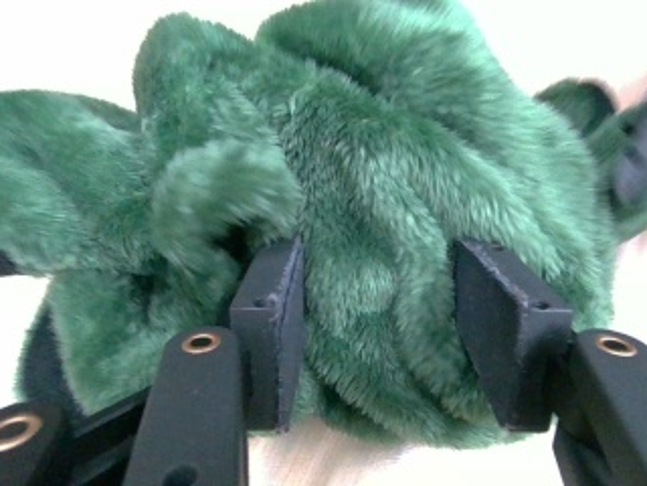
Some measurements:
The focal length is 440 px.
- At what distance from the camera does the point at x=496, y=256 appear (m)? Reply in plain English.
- Looks like 0.087 m.
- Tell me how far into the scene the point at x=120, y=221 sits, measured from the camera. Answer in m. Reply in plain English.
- 0.097 m, roughly.
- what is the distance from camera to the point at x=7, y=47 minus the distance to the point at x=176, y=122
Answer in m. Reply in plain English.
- It's 0.091 m farther away.
